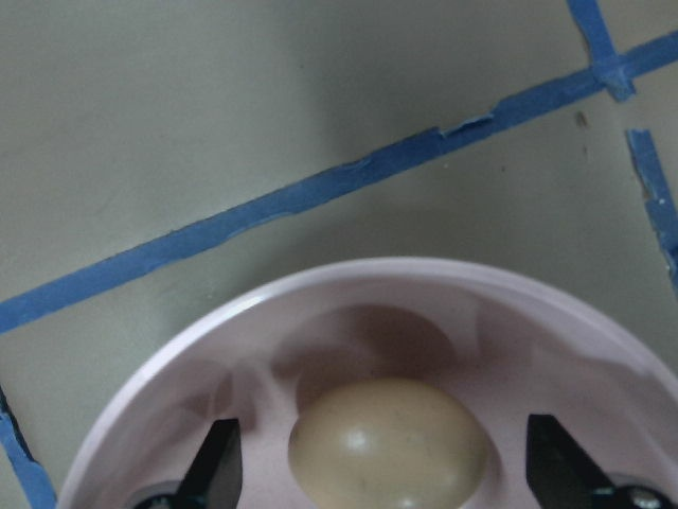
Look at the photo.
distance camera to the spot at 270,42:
6 inches
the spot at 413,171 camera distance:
7 inches
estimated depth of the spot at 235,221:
6 inches
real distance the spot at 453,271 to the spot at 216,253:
3 inches
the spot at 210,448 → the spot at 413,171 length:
4 inches
